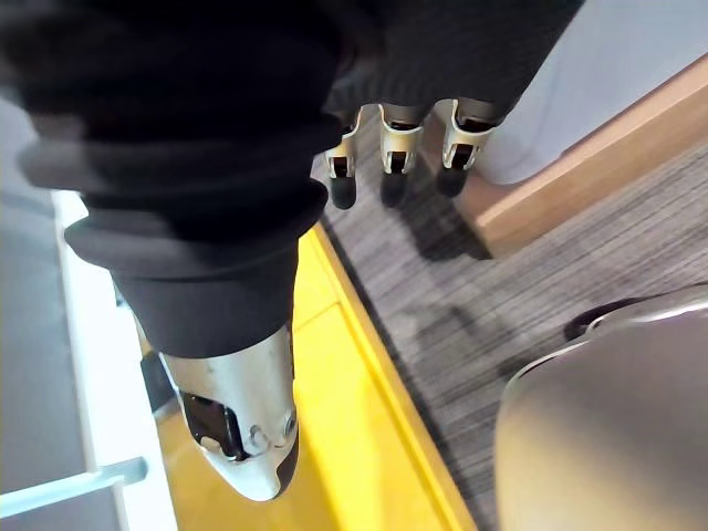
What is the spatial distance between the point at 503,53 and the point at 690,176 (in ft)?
2.061

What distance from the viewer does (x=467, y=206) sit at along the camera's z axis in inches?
17.19

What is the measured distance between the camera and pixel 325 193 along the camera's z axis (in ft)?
0.226

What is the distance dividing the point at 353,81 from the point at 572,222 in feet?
1.972

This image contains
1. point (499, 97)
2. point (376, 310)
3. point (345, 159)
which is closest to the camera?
point (499, 97)

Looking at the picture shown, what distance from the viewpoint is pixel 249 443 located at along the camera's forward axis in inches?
3.08

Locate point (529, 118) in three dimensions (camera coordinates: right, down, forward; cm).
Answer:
(15.9, -13.6, 29.2)

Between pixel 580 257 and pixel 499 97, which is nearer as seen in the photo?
pixel 499 97

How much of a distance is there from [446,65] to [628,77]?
36.8cm

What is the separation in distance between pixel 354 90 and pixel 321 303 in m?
0.432

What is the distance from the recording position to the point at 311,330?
1.601ft

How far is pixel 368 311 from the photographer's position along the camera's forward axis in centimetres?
68.2

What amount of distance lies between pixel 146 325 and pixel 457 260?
60.5cm

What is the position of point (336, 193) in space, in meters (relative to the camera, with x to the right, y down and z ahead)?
(-0.004, -0.040, 0.162)

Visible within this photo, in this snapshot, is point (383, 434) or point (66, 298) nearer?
point (383, 434)

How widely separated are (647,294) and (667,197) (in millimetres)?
146

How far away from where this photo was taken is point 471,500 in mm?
536

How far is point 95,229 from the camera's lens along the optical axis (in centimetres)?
5.0

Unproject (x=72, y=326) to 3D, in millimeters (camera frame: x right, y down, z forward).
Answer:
(-733, 135, 910)

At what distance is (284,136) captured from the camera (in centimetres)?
5.1

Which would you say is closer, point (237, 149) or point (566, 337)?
point (237, 149)

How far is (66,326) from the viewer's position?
0.904 m

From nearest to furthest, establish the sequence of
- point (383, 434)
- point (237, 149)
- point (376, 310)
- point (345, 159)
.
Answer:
point (237, 149) → point (345, 159) → point (383, 434) → point (376, 310)
